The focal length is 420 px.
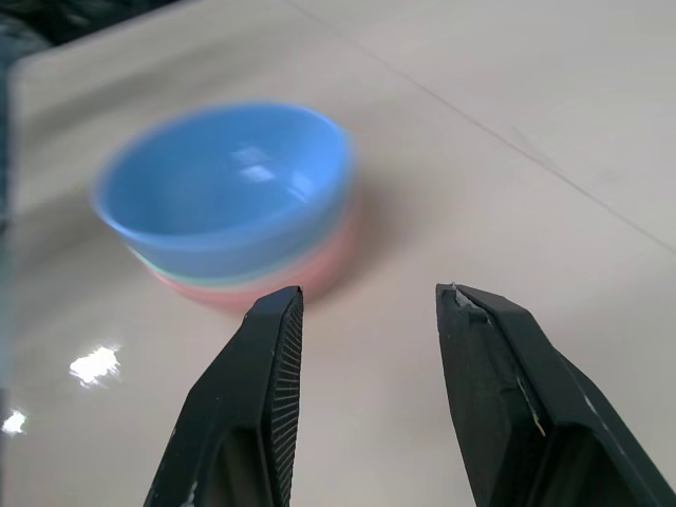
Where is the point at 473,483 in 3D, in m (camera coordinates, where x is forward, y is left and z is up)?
(0.075, -0.026, -0.042)

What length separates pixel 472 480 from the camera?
0.245 feet

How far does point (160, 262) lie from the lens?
208mm

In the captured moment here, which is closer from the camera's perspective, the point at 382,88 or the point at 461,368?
the point at 461,368

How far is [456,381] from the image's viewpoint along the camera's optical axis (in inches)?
3.37

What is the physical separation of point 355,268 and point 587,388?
208mm

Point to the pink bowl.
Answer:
(317,264)

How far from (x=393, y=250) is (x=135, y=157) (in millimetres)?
172

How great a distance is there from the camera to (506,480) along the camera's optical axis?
2.48 inches

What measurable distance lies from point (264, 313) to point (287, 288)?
0.65 inches

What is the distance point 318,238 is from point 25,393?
0.22 metres

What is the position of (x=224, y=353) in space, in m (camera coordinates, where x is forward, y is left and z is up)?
(0.069, 0.018, -0.017)

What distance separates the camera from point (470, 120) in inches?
14.08

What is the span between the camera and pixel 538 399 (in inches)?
2.32

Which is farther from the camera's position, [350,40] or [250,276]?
[350,40]

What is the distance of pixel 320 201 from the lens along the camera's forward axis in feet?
0.69

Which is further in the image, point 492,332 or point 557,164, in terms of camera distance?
point 557,164

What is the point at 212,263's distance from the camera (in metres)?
0.20
